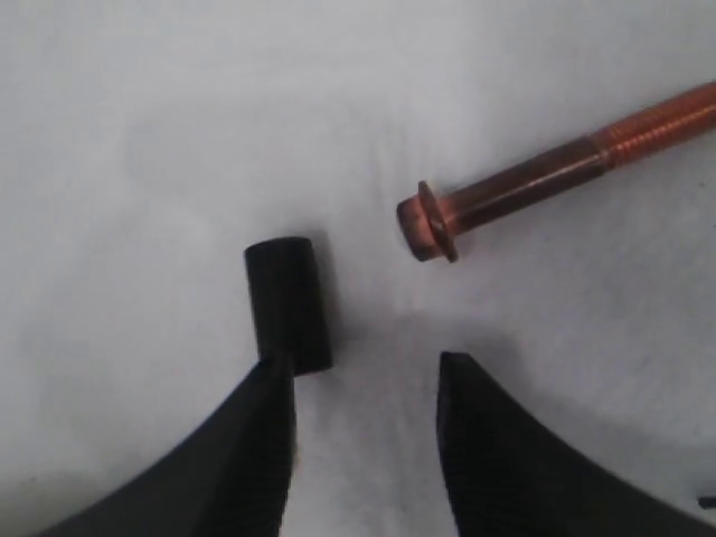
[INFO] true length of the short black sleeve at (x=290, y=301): 3.6 centimetres.
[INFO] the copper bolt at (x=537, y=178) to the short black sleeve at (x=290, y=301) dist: 6.9 centimetres.
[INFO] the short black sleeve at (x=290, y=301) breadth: 1.9 centimetres.
